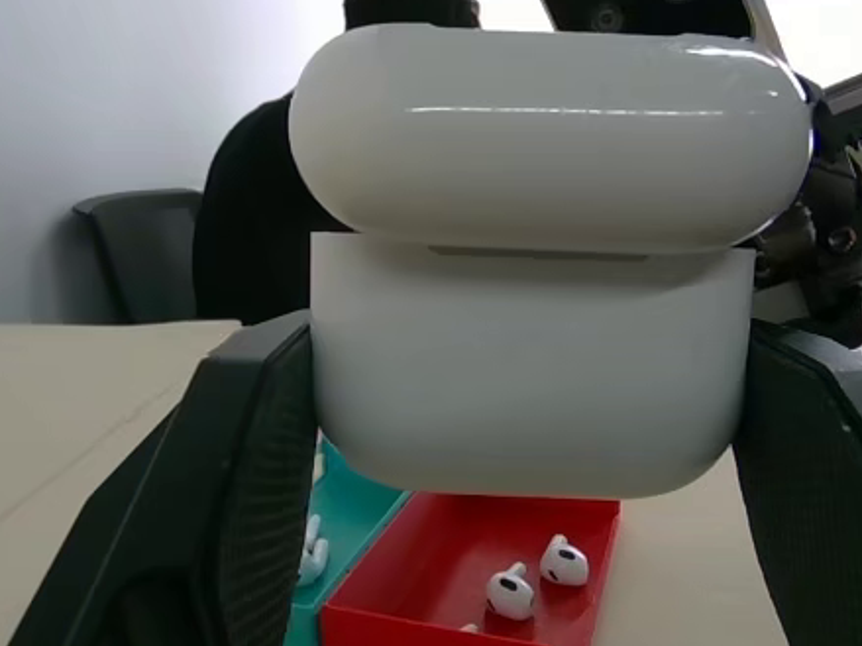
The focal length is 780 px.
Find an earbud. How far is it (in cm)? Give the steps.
Location: (564, 566)
Opposite edges: (544, 552), (588, 574)
Span in pixels = sqrt((588 - 544)^2 + (574 - 552)^2) = 49 px
Real span ≈ 1.9 cm
Depth = focal length * real span / span in pixels = 780 * 1.9 / 49 = 30.2 cm
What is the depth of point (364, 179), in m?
0.08
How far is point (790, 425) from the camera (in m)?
0.08
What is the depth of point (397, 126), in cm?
7.3
